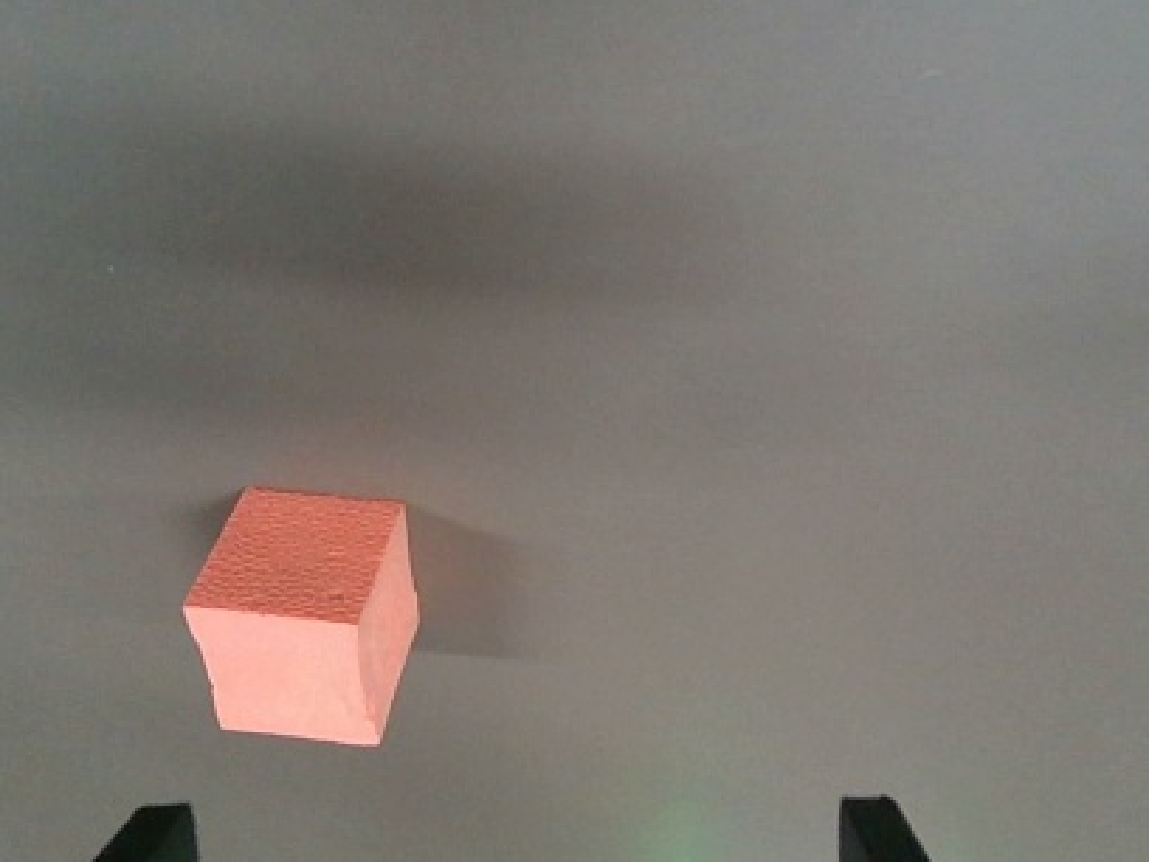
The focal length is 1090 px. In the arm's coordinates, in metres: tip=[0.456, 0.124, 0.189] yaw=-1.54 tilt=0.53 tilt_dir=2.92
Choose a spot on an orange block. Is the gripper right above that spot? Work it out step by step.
Orange block: pixel (299, 607)
Going straight down, the gripper lands at: (643, 240)
Gap right in the image ~ -0.107 m
Gap up in the image ~ -0.115 m
Image right, in the arm's axes = (cos(yaw), sin(yaw)) = (cos(-1.54), sin(-1.54)) = (0.031, -1.000)
Image up, in the arm's axes = (-sin(yaw), cos(yaw)) = (1.000, 0.031)
Move = gap right * image right + gap up * image up = -0.107 * (0.031, -1.000) + (-0.115) * (1.000, 0.031) = (-0.118, 0.103) m
Goal = tip + move = (0.456, 0.124) + (-0.118, 0.103) = (0.338, 0.227) m
Distance to move = sqrt((-0.118)**2 + 0.103**2) = 0.157 m
Lined up (within 0.02 m)? 0.157 >= 0.02, so no
